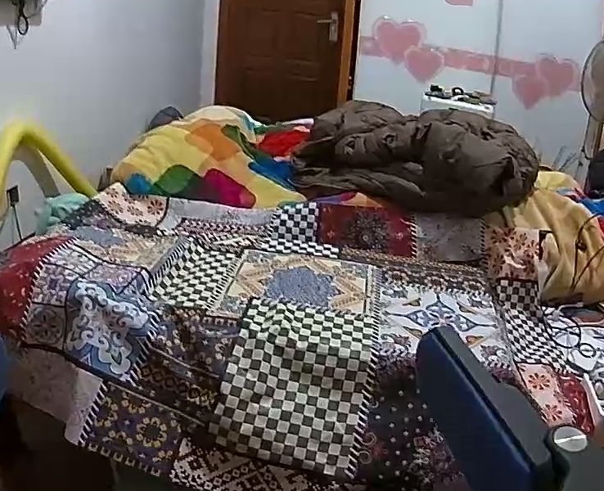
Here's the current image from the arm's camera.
closer to viewer the spot at (x=353, y=112) vs the spot at (x=98, y=129):
The spot at (x=353, y=112).
camera proximity the spot at (x=101, y=31) vs the spot at (x=517, y=485):
The spot at (x=517, y=485).
estimated depth of the spot at (x=163, y=398):
0.64 m.
lens-to-spot at (x=563, y=391) distance:
0.71 m.
depth reading for the spot at (x=234, y=350):
0.66 m.
